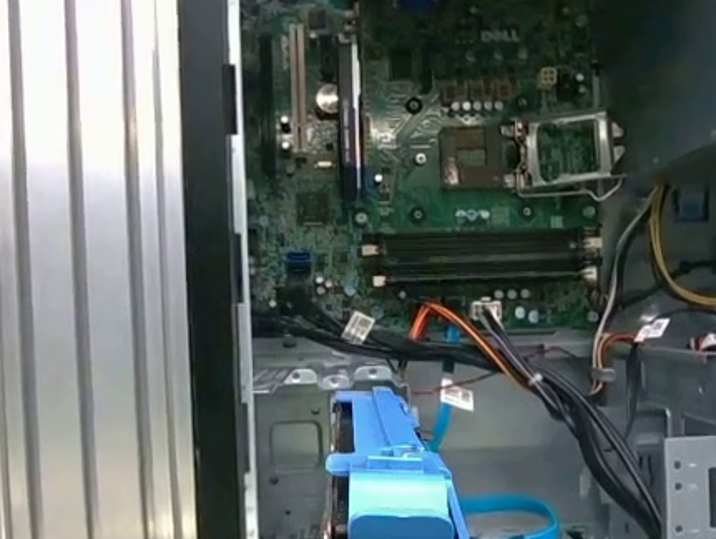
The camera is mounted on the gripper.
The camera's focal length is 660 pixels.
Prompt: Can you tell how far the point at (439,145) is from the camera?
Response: 18.1 in

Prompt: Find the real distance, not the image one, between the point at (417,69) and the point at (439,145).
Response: 2.1 in

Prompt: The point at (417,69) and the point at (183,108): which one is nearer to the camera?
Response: The point at (183,108)

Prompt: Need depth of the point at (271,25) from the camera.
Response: 18.0 in

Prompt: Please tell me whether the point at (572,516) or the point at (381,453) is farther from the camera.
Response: The point at (572,516)

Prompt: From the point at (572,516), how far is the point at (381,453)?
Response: 14.7 in

